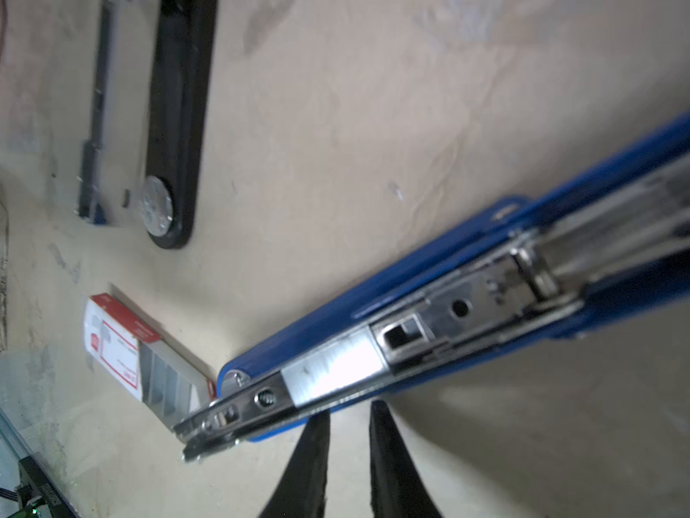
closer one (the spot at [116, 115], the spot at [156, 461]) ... the spot at [116, 115]
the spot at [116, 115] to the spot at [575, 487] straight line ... 19.6 centimetres
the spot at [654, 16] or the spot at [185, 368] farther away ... the spot at [185, 368]
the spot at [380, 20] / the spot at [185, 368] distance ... 17.7 centimetres
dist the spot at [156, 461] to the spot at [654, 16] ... 30.1 centimetres
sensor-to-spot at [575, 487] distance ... 7.7 centimetres
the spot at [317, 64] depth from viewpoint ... 10.4 centimetres
